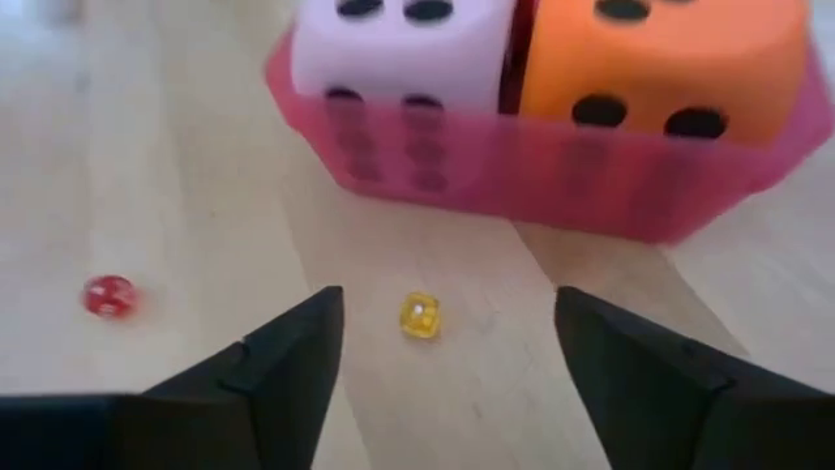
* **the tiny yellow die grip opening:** 1.6 cm.
